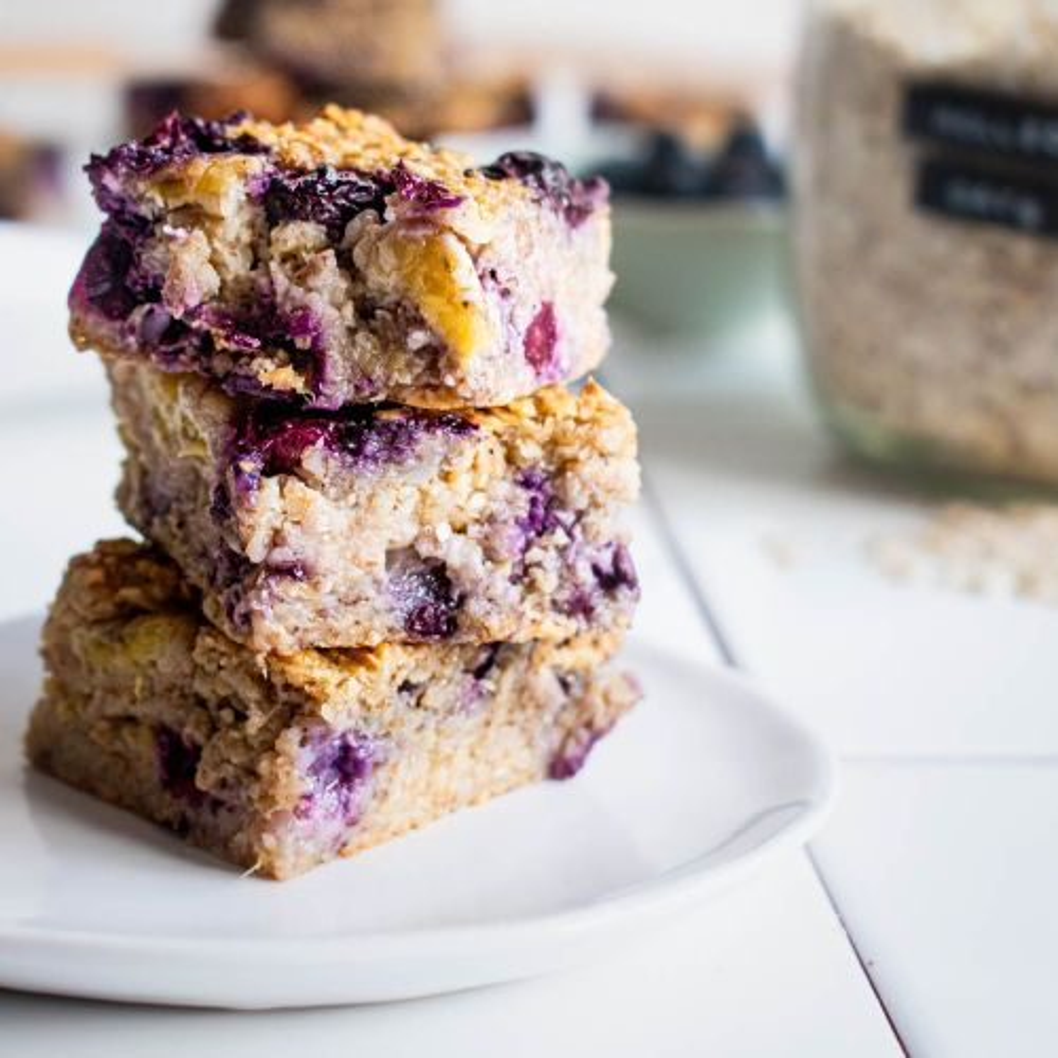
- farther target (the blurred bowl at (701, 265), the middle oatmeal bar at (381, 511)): the blurred bowl
